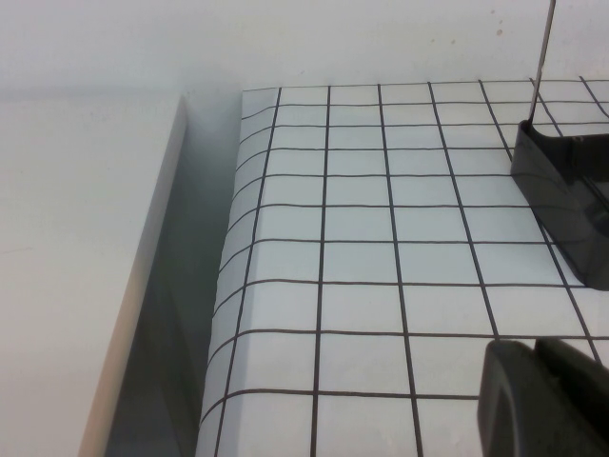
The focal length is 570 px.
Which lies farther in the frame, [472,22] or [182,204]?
[182,204]

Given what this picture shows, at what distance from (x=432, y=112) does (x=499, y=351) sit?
0.414 m

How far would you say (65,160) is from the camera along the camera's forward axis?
473 millimetres

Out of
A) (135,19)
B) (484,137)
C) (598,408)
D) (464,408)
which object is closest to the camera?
(598,408)

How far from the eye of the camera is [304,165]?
0.440m

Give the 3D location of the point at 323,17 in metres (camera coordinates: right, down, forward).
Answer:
(0.019, -0.191, 0.504)

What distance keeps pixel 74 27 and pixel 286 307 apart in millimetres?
357

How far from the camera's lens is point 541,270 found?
34.0cm

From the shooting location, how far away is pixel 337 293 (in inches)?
13.11

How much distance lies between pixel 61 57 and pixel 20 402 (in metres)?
0.362

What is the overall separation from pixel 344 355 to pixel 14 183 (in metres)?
0.307

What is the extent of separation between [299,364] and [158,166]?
23.6cm

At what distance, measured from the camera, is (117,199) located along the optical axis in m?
0.428

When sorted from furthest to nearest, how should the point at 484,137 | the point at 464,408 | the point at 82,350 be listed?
1. the point at 484,137
2. the point at 82,350
3. the point at 464,408

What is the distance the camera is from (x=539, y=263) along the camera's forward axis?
1.131ft

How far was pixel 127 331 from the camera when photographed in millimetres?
336

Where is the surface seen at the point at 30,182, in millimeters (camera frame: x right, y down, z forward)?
(-209, -42, 450)

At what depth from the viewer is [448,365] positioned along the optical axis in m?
0.291

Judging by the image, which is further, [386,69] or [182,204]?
[182,204]

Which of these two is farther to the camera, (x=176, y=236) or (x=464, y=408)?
(x=176, y=236)

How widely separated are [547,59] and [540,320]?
1.018ft

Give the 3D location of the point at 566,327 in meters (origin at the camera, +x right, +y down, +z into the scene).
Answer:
(0.140, 0.048, 0.306)

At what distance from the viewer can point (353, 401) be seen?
10.94 inches
